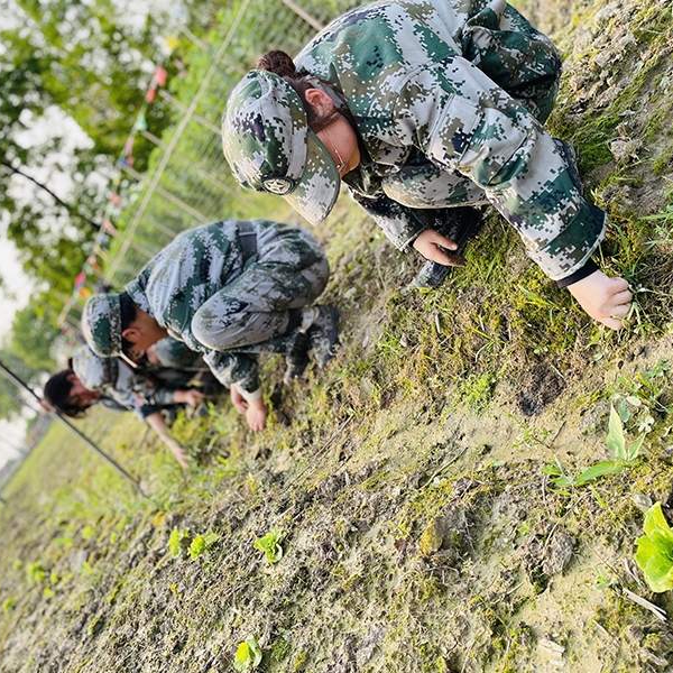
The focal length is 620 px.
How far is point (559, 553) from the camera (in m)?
1.57
